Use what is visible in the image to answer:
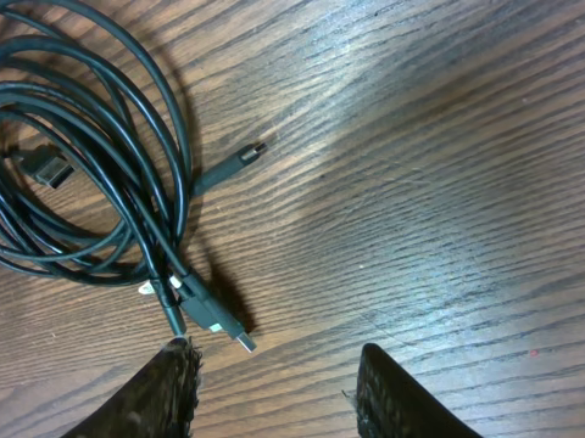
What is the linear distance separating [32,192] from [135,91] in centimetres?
9.2

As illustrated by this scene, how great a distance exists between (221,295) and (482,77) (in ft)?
0.451

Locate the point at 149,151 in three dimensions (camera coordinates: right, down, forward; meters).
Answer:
(-0.060, -0.029, 0.165)

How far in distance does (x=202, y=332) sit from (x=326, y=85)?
0.134 metres

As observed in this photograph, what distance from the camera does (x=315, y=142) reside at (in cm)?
14.5

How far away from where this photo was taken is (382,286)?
16.1 cm

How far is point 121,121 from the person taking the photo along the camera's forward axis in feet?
0.500

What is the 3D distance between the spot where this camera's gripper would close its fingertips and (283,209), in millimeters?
75

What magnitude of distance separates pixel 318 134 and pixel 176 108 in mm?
55

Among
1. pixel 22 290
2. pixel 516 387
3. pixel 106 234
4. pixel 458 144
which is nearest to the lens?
pixel 458 144

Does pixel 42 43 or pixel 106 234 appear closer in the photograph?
pixel 42 43

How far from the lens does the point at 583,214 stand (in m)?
0.130

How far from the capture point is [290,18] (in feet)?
0.427

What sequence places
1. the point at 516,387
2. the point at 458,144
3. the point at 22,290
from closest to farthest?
the point at 458,144, the point at 516,387, the point at 22,290

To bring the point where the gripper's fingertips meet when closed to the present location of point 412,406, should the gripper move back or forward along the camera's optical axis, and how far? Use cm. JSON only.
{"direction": "back", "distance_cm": 3.0}

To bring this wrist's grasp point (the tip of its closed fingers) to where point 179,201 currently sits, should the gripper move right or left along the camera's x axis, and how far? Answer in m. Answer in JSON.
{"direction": "left", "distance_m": 0.043}

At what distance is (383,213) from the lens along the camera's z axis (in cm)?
14.8

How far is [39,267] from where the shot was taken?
0.210 meters

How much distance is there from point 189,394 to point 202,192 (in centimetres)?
9.7

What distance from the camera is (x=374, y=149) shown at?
14.0cm

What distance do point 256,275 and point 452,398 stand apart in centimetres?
10.1

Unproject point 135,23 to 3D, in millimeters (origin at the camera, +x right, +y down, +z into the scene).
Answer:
(-58, -73, 145)

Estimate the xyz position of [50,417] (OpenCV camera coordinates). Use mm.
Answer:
(-173, 142, 276)

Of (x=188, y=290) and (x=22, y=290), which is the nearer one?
(x=188, y=290)

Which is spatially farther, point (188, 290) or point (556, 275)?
point (188, 290)

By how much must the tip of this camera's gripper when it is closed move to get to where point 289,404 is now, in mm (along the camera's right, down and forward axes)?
(1, 61, 108)

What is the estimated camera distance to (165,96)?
0.147 m
